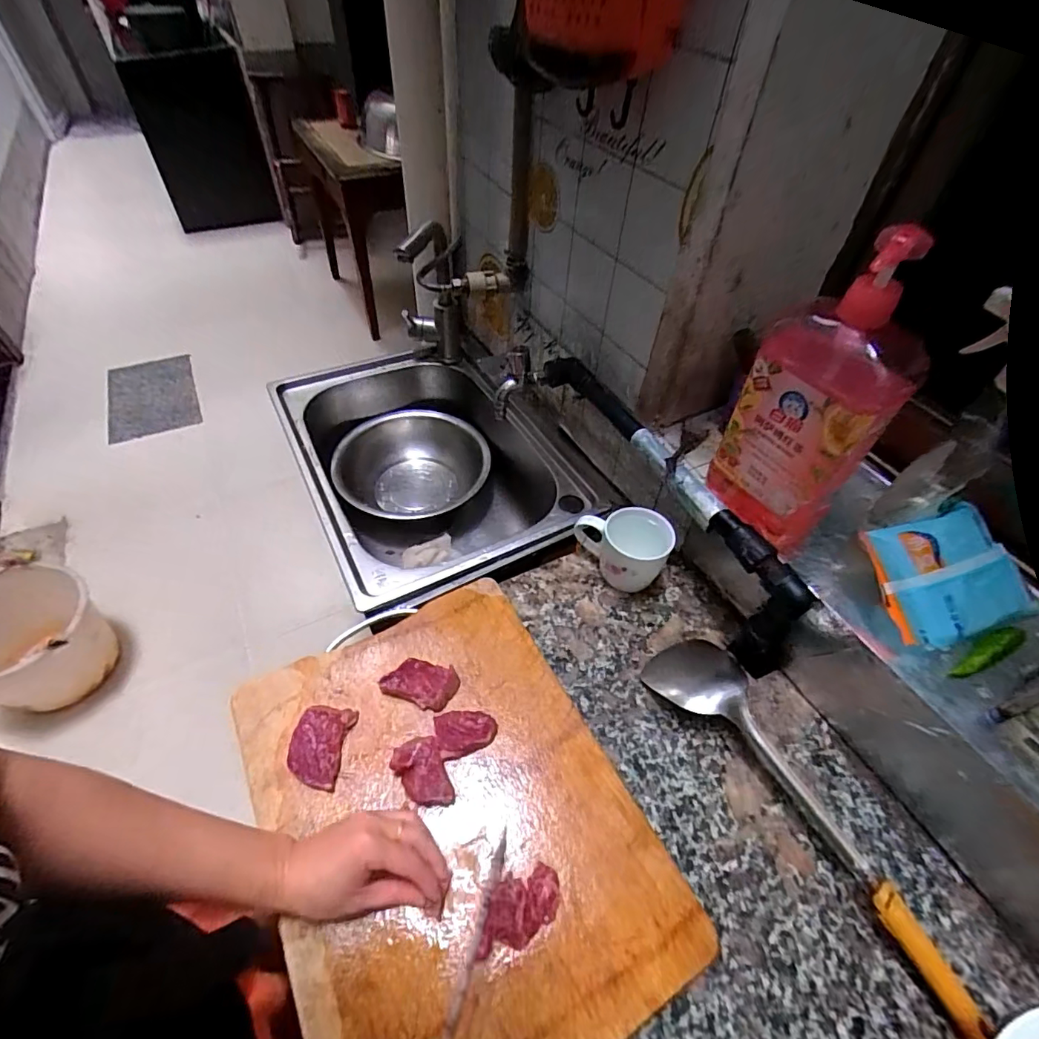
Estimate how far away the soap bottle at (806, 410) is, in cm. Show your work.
Opposite edges: (929, 232), (724, 507)
Real size: about 30.9 cm
Size in the image = sqrt((929 - 724)^2 + (507 - 232)^2) = 343 px
Focal length: about 500 px
Distance from the camera = focal length * real size / size in the image = 500 * 30.9 / 343 = 45.0 cm
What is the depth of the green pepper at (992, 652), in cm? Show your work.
Opposite edges: (948, 676), (1021, 628)
Real size: about 7.7 cm
Size in the image = sqrt((1021 - 948)^2 + (676 - 628)^2) = 87 px
Distance from the camera = focal length * real size / size in the image = 500 * 7.7 / 87 = 44.3 cm
